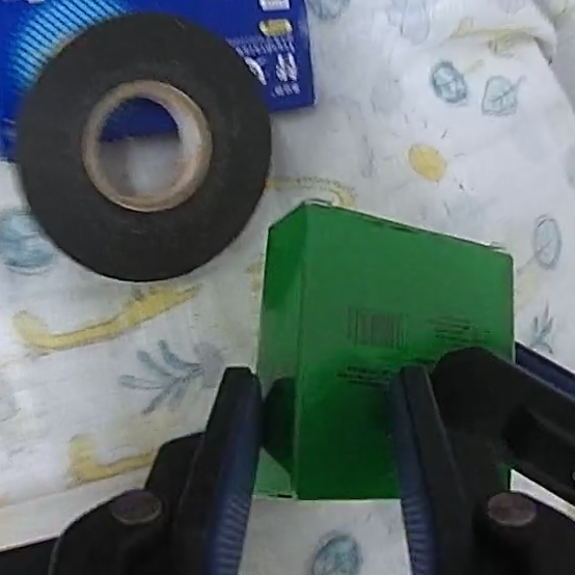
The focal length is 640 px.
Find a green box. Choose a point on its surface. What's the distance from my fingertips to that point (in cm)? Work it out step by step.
Where the fingertips would meet: pixel (335, 397), depth ≈ 13.1 cm
Green box: pixel (365, 296), depth ≈ 13.4 cm
Forward = object depth - fingertip depth = 13.4 - 13.1 = 0.3 cm
Right of the fingertips ≈ 0.6 cm
Down from the fingertips ≈ -2.1 cm
Total distance = √(forward² + right² + down²) = √(0.3² + 0.6² + (-2.1)²) = 2.2 cm
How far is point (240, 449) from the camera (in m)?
0.099
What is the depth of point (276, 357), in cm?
13.3
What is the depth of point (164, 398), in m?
0.175
